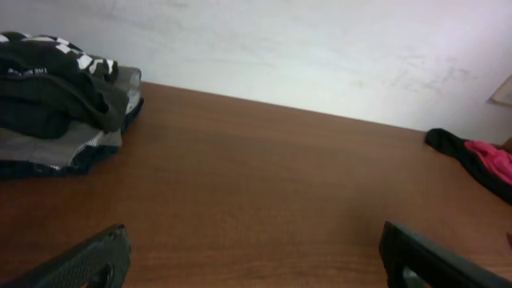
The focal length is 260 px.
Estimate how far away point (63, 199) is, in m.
0.302
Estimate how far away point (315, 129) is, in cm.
60.0
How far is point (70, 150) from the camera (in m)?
0.293
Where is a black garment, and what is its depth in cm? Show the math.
Location: (29, 118)
Endpoints: (29, 135), (36, 104)
Size in the image = √((36 − 29)² + (135 − 104)²) = 32 px
True size ≈ 3.5 cm
Distance from the camera = focal length × true size ÷ size in the image = 260 × 3.5 ÷ 32 = 28.4 cm
